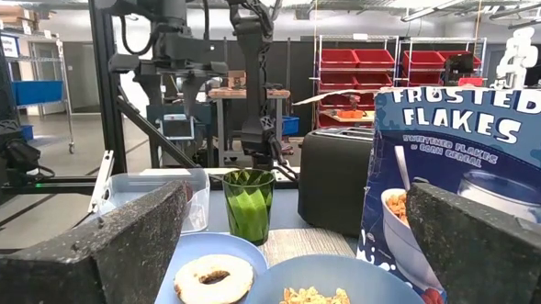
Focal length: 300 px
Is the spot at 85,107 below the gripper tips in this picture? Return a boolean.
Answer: False.
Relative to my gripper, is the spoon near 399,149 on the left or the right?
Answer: Right for the spoon near 399,149.
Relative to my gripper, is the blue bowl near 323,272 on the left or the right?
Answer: Right for the blue bowl near 323,272.
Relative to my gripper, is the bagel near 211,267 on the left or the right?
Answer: Left for the bagel near 211,267.
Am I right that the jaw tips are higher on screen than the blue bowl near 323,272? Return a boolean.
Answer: True.
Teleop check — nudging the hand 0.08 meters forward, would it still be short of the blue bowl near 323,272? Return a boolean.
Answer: True
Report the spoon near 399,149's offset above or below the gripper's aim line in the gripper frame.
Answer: It's 7.0 centimeters down.
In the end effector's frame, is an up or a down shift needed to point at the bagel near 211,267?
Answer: Move down.
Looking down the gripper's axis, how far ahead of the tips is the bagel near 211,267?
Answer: Approximately 20.8 centimeters.
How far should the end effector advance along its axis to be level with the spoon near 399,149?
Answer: Estimated 21.2 centimeters.
